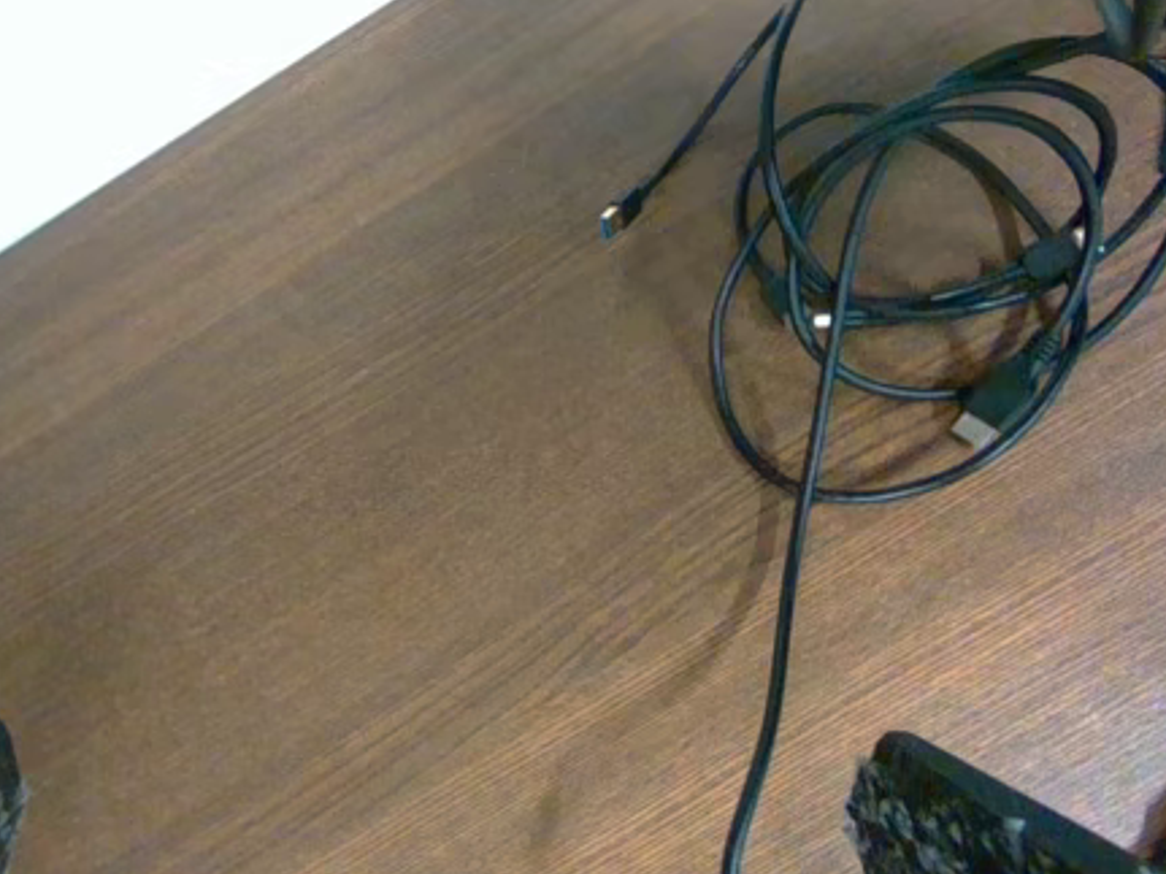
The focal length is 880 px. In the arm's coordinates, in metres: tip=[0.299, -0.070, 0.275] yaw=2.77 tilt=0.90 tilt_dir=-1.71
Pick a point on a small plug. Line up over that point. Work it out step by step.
Small plug: at (991, 404)
Spot straight below the gripper: (650, 827)
Gap right in the image: about 0.154 m
Gap up in the image: about 0.164 m
Image right, in the arm's axes = (cos(yaw), sin(yaw)) = (cos(2.77), sin(2.77)) = (-0.932, 0.363)
Image up, in the arm's axes = (-sin(yaw), cos(yaw)) = (-0.363, -0.932)
Move = gap right * image right + gap up * image up = 0.154 * (-0.932, 0.363) + 0.164 * (-0.363, -0.932) = (-0.203, -0.097) m
New position = tip + move = (0.299, -0.070) + (-0.203, -0.097) = (0.096, -0.167) m
Distance to move = sqrt((-0.203)^2 + (-0.097)^2) = 0.225 m
Lined up already (within 0.02 m)? 0.225 >= 0.02, so no
